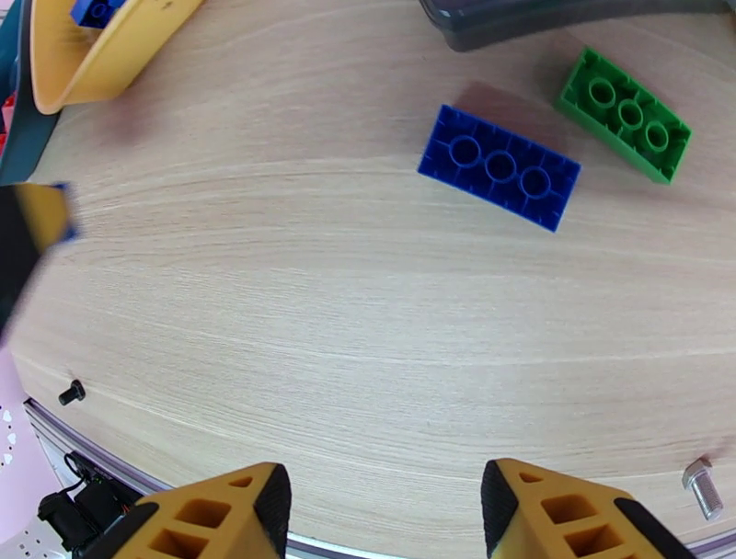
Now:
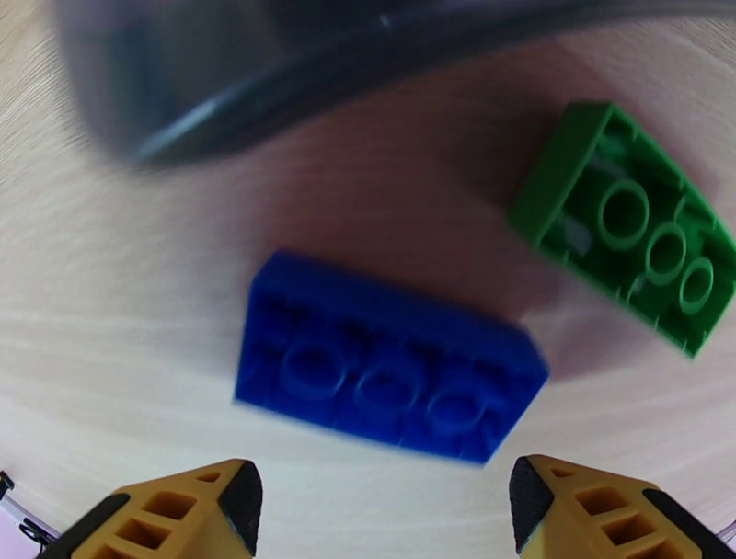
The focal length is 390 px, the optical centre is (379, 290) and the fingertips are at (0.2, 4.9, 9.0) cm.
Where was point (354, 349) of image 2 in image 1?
[484, 145]
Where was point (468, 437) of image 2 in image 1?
[543, 213]
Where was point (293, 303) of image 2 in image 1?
[460, 115]
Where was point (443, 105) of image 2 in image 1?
[522, 58]
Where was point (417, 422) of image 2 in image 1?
[514, 193]
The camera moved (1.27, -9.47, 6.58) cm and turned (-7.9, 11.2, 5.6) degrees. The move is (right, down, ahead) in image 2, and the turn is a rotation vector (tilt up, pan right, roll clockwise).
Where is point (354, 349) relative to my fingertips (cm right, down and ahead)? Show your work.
Match in image 1: (484, 145)
Lens distortion: too large to triangulate
Depth by eye ≈ 7.9 cm
Right of the camera = (x − centre x) × depth / focal length = (354 − 379) × 7.9 / 390 = -0.5 cm
Down from the camera = (y − centre y) × depth / focal length = (349 − 290) × 7.9 / 390 = 1.2 cm
From the fingertips = (right, down, depth) − fingertips = (-0.5, 1.2, 7.9) − (0.2, 4.9, 9.0) = (-0.7, -3.7, -1.1) cm
Would the fingertips close on that exact spot? no
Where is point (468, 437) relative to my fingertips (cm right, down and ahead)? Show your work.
Match in image 1: (543, 213)
Lens distortion: too large to triangulate
Depth by eye ≈ 8.9 cm
Right of the camera ≈ 2.2 cm
Down from the camera ≈ 3.6 cm
From the fingertips = (right, down, depth) − fingertips = (2.2, 3.6, 8.9) − (0.2, 4.9, 9.0) = (2.0, -1.3, -0.1) cm
Would the fingertips close on that exact spot? maybe
